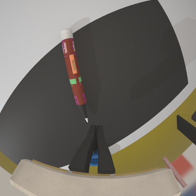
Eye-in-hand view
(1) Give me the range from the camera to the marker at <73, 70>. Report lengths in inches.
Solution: About 4.6 in
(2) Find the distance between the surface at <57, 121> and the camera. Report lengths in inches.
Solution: About 6.4 in
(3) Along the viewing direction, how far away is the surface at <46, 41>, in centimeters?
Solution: About 11.0 cm
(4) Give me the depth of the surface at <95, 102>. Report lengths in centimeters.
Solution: About 15.6 cm
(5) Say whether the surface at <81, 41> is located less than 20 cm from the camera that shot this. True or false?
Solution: True
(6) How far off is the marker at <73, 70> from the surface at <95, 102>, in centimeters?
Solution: About 6.3 cm
